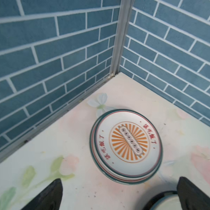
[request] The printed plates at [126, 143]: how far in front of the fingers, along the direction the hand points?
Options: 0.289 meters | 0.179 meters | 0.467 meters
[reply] 0.179 meters
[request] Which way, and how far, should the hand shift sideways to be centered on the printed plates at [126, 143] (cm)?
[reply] right 2.0 centimeters
